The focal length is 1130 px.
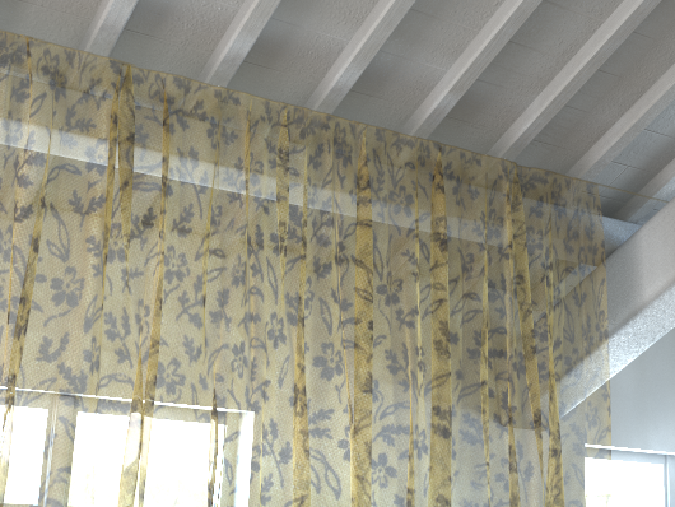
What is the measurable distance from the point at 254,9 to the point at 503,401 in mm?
6501

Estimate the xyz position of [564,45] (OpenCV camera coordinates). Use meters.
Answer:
(0.83, -0.76, 4.12)

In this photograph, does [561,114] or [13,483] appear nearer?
[561,114]

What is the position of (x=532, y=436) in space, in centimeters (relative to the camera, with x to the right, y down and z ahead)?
(162, 151, 943)

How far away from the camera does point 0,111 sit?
8.72 metres

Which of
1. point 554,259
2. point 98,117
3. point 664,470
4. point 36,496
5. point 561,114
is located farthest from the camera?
point 554,259

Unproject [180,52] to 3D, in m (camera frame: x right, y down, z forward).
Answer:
(-0.53, -0.68, 3.78)

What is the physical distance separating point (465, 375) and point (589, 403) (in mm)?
1172

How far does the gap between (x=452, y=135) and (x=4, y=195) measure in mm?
5347

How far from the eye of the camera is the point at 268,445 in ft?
29.3

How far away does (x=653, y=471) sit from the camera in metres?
5.95

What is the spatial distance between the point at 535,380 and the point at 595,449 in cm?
384

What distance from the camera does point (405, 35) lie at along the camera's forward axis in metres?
3.92

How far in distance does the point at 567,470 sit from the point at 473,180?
2.60 m

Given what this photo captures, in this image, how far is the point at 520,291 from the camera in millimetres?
14538

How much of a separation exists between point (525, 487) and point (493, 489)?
29 centimetres

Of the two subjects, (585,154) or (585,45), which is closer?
(585,45)

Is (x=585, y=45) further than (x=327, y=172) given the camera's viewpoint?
No

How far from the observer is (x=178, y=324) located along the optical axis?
9.20 meters

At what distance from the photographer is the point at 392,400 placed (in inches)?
367

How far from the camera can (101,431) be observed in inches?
347

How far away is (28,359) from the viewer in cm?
896

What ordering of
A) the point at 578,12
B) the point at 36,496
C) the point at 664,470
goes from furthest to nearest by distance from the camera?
the point at 36,496 → the point at 664,470 → the point at 578,12
